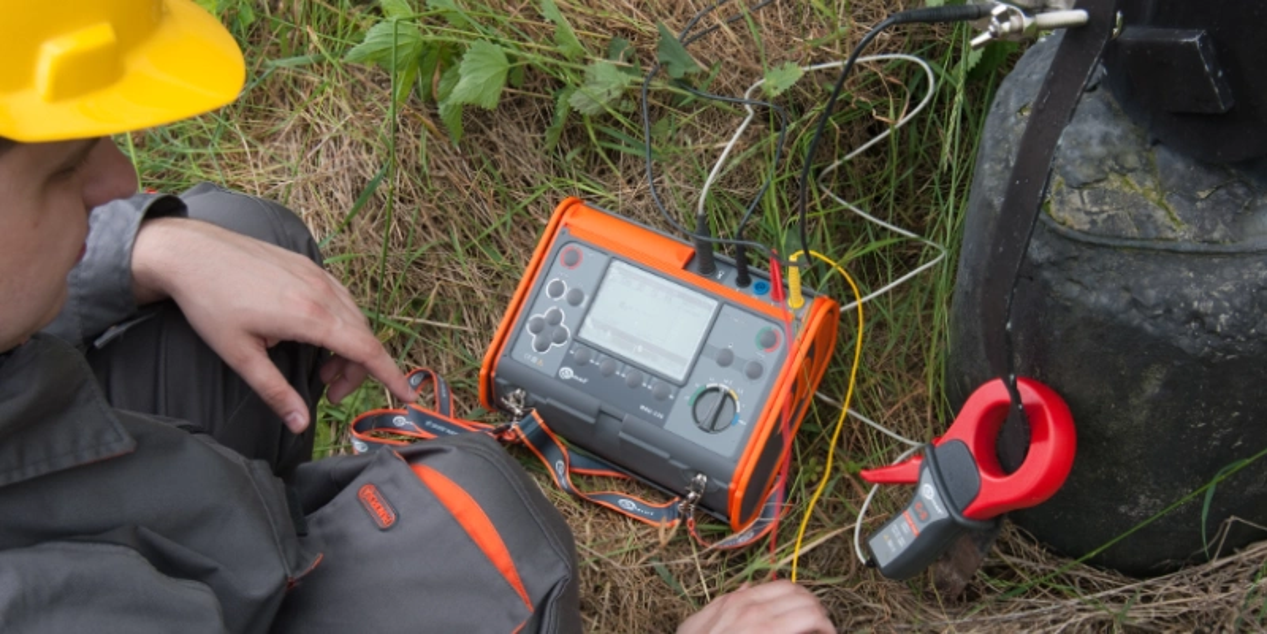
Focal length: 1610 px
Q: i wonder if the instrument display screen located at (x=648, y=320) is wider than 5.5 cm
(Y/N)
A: Y
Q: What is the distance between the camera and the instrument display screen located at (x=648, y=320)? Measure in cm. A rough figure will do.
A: roughly 148 cm
